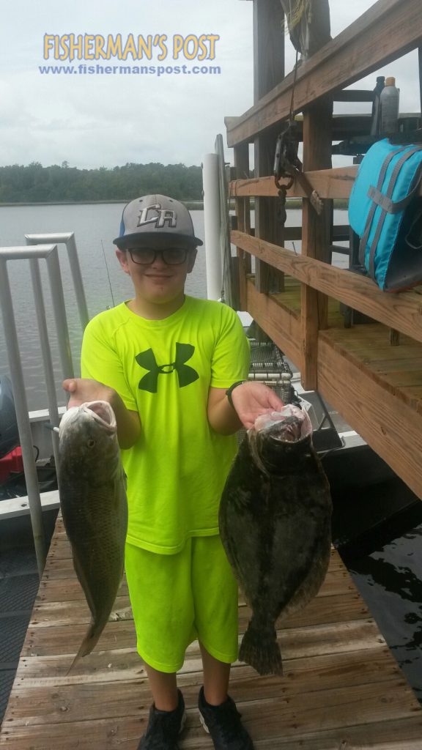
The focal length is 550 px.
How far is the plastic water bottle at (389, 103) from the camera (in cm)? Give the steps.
Edge pixels: (390, 76), (388, 137)
Actual size ≈ 37.9 cm
Size in the image = sqrt((390 - 388)^2 + (137 - 76)^2) = 61 px
Distance from the camera = focal length * actual size / size in the image = 550 * 37.9 / 61 = 341.7 cm
